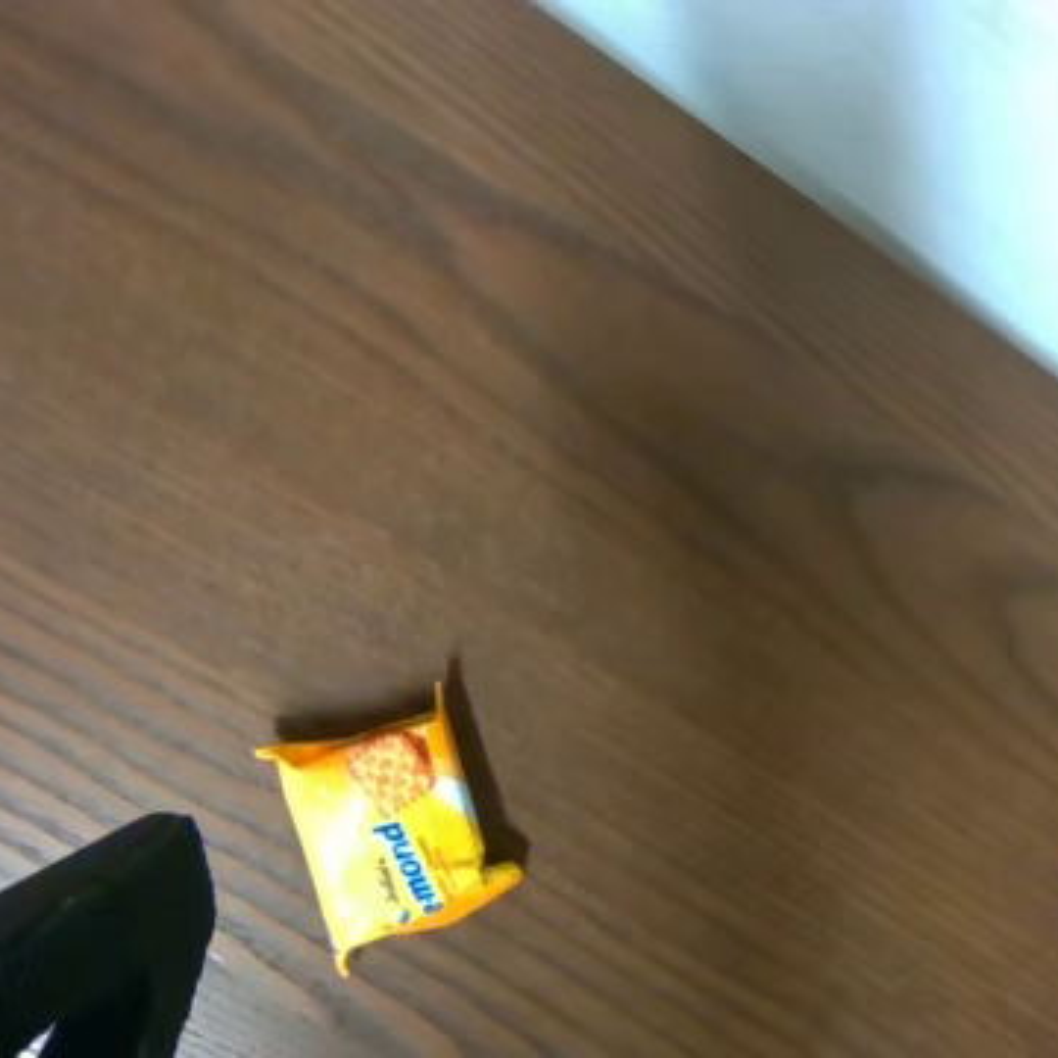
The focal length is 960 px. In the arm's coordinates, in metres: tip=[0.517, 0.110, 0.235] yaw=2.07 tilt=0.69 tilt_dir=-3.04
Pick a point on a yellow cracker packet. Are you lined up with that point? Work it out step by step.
Yellow cracker packet: pixel (407, 877)
Where the gripper would land if lowered vertically: (422, 749)
Error right in the picture ~ -0.003 m
Error up in the picture ~ -0.038 m
Picture right, in the arm's axes = (cos(yaw), sin(yaw)) = (cos(2.07), sin(2.07)) = (-0.479, 0.878)
Picture up, in the arm's axes = (-sin(yaw), cos(yaw)) = (-0.878, -0.479)
Move = error right * picture right + error up * picture up = -0.003 * (-0.479, 0.878) + (-0.038) * (-0.878, -0.479) = (0.035, 0.016) m
New position = tip + move = (0.517, 0.110) + (0.035, 0.016) = (0.552, 0.126) m
Distance to move = sqrt(0.035**2 + 0.016**2) = 0.038 m
Lined up (within 0.02 m)? 0.038 >= 0.02, so no
